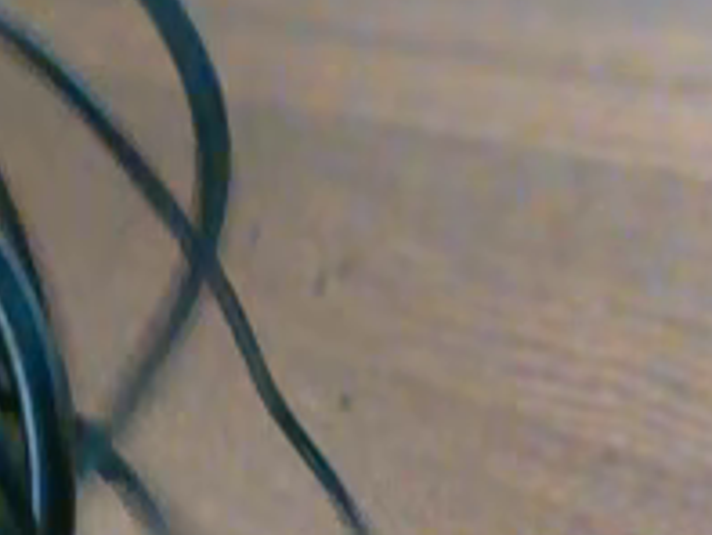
The distance from the camera to the point at x=9, y=63 comes out to 58.7 centimeters.
From the lens, the point at x=500, y=341 is about 45.8 centimeters away.
A string stretched from the point at x=374, y=189 to the point at x=641, y=171 would measure 9.9 centimeters.
